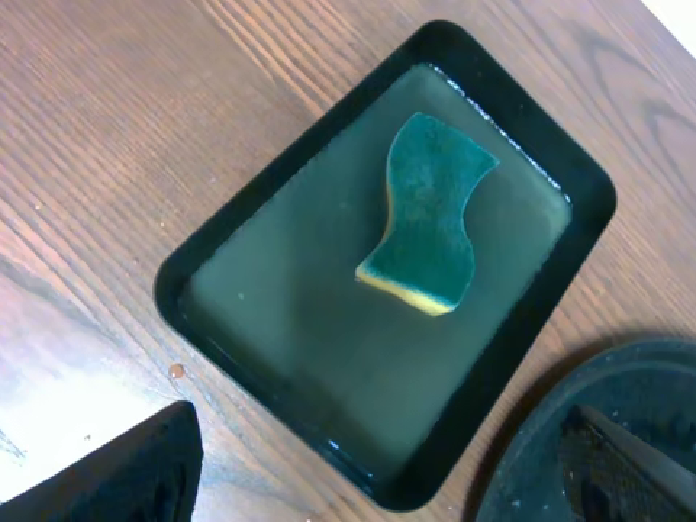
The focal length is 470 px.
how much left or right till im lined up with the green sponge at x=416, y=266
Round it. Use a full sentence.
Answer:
The horizontal offset in the image from the tool tip to the green sponge is 0.02 m to the right.
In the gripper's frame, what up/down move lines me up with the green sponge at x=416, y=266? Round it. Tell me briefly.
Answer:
Move the gripper 0.05 m down.
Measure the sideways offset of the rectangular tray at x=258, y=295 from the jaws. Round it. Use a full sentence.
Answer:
To line the gripper up with the rectangular tray, it needs to move 0.07 m to the left.
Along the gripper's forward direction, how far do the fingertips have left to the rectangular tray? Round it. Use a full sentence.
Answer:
The gripper's remaining advance to be level with the rectangular tray is 0.17 m.
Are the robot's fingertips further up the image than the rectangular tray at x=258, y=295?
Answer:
No.
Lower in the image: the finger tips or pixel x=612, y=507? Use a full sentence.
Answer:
Pixel x=612, y=507 is lower in the image.
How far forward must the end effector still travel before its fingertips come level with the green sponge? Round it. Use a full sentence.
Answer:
The along-axis distance from the fingertips to the green sponge works out to 0.18 m.
